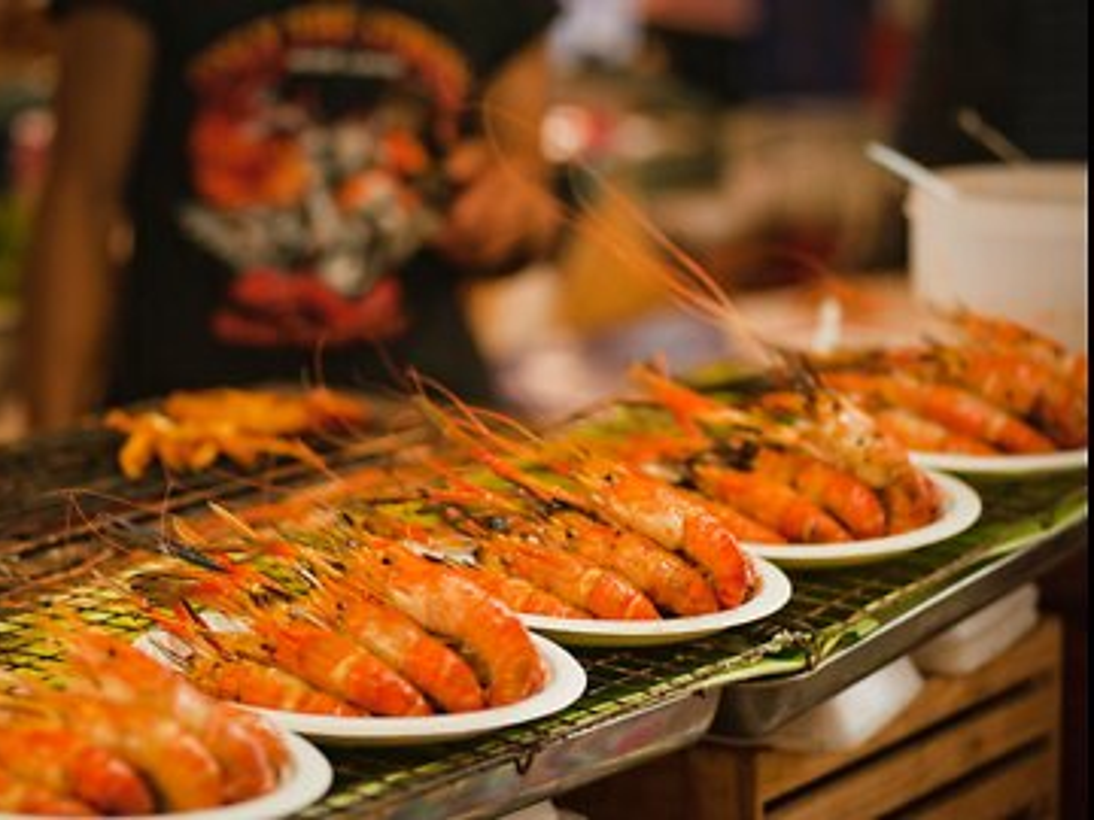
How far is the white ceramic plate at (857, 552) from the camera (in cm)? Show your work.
Edge pixels: (775, 564), (972, 487)
Actual size ~ 28.8 cm
Apparent size = sqrt((972 - 775)**2 + (564 - 487)**2) = 212 px
Focal length ~ 1900 px
Distance = focal length * actual size / apparent size = 1900 * 28.8 / 212 = 258.1 cm
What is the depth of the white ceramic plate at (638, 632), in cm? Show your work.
Edge pixels: (553, 639), (787, 575)
Actual size ~ 28.7 cm
Apparent size = sqrt((787 - 553)**2 + (639 - 575)**2) = 243 px
Distance = focal length * actual size / apparent size = 1900 * 28.7 / 243 = 224.4 cm
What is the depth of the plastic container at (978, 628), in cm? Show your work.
Edge pixels: (917, 666), (1038, 592)
Actual size ~ 21.4 cm
Apparent size = sqrt((1038 - 917)**2 + (666 - 592)**2) = 142 px
Distance = focal length * actual size / apparent size = 1900 * 21.4 / 142 = 286.3 cm
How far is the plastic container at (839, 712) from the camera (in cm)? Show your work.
Edge pixels: (774, 748), (915, 663)
Actual size ~ 21.3 cm
Apparent size = sqrt((915 - 774)**2 + (748 - 663)**2) = 165 px
Distance = focal length * actual size / apparent size = 1900 * 21.3 / 165 = 245.3 cm
